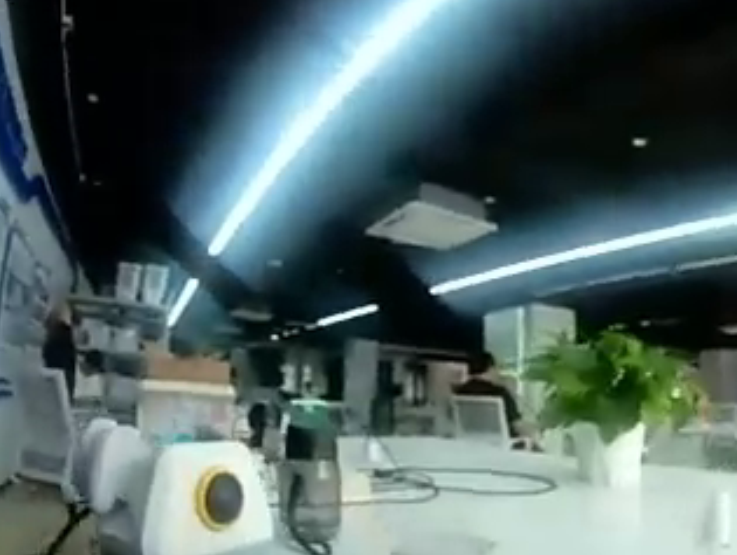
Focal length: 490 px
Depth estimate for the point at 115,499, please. 0.18 meters from the camera.
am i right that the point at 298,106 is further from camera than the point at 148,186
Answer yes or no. no
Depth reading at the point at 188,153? The point at 188,153 sits about 3.72 meters away.
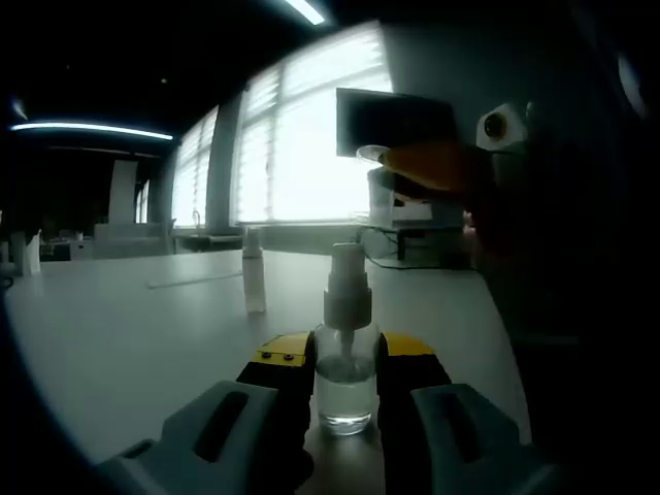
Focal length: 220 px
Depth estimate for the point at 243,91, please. 1.97 meters from the camera.
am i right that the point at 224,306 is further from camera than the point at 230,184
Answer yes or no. no
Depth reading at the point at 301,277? The point at 301,277 sits about 0.52 meters away.
